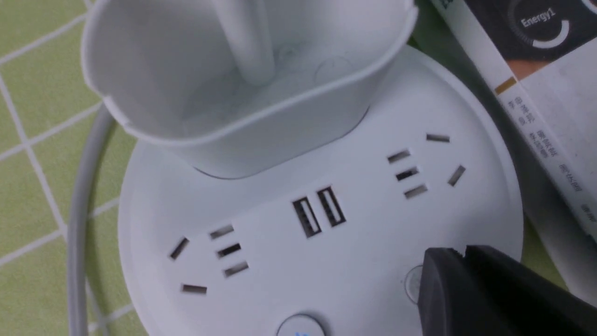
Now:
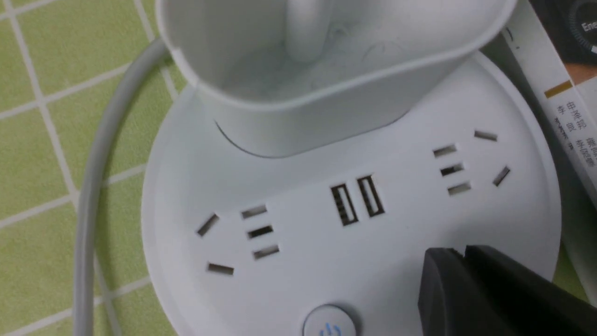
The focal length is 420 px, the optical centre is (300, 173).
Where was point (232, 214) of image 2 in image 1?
[201, 236]
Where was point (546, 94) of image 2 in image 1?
[497, 91]
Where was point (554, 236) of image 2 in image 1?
[515, 228]
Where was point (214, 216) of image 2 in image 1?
[185, 240]
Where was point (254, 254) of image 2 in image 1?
[225, 272]
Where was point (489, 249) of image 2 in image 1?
on the gripper
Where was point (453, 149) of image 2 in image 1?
[407, 154]
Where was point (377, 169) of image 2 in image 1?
[334, 180]
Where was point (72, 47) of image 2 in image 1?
[50, 90]
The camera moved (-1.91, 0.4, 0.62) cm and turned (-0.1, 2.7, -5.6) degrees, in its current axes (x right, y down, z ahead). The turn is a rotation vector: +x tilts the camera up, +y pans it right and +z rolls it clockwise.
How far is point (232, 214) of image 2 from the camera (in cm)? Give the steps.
Same point in image 1: (201, 236)
Lens distortion: small
With the camera's turn undone = (201, 236) rotated by (0.1, -2.7, 5.6) degrees = (174, 225)
Parallax in x = 174 - 232 = -58 px
Pixels from centre = 174 - 300 = -126 px
Depth = (focal length · move right - pixels from centre · move ahead) / parallax = (420 · (-1.91) - (-126) · 0.62) / (-58) = (-802.2 - (-78.12)) / (-58) = -724.08 / (-58) = 12.5 cm
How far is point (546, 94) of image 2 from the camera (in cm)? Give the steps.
Same point in image 1: (497, 91)
Lens distortion: small
With the camera's turn undone = (497, 91) rotated by (0.1, -2.7, 5.6) degrees = (480, 110)
Parallax in x = 480 - 546 = -66 px
Pixels from centre = 480 - 300 = 180 px
Depth = (focal length · move right - pixels from centre · move ahead) / parallax = (420 · (-1.91) - 180 · 0.62) / (-66) = (-802.2 - 111.6) / (-66) = -913.8 / (-66) = 13.8 cm
